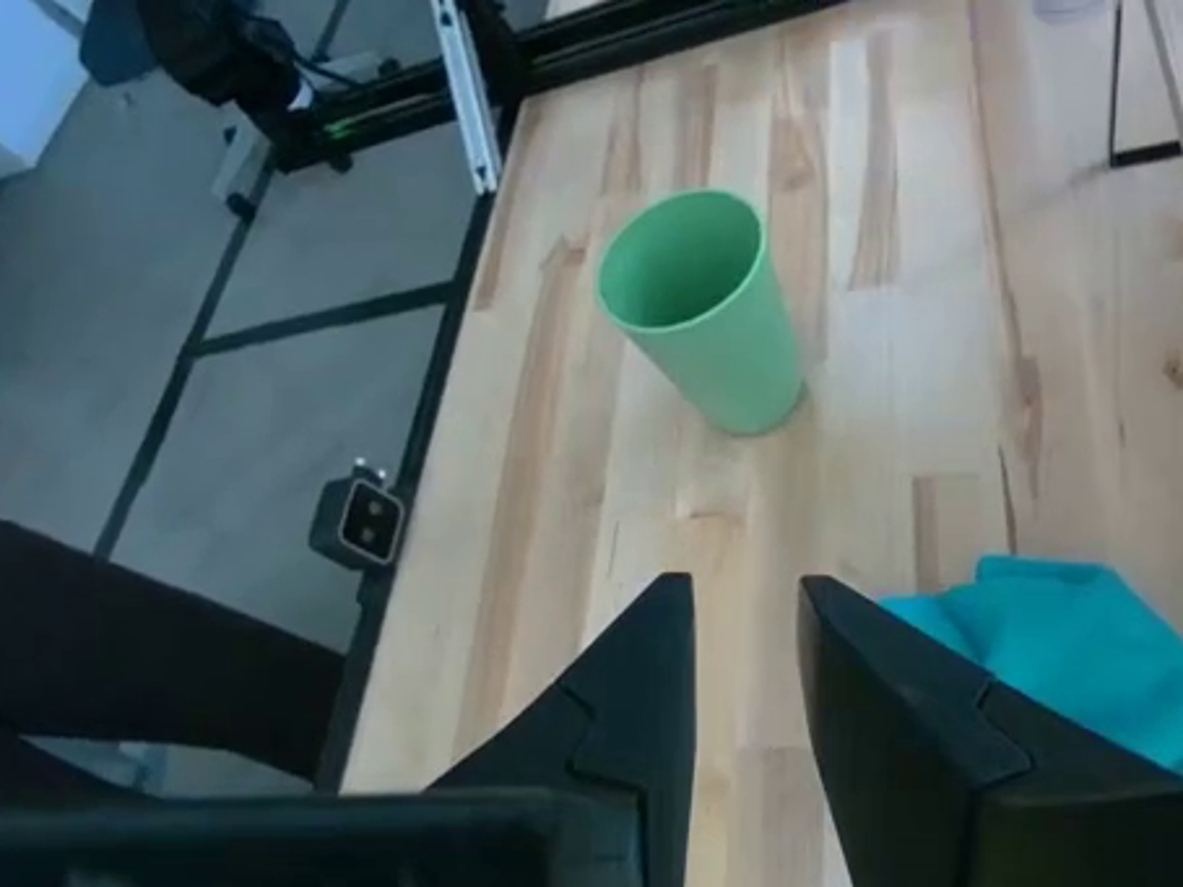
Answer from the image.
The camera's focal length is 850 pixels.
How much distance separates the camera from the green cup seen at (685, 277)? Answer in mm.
approximately 450 mm
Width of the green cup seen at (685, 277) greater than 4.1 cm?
yes
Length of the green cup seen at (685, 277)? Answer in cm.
approximately 12.9 cm
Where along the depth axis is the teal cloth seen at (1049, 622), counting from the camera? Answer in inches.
approximately 12.7 in
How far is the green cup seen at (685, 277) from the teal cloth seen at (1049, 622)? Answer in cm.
approximately 24.7 cm
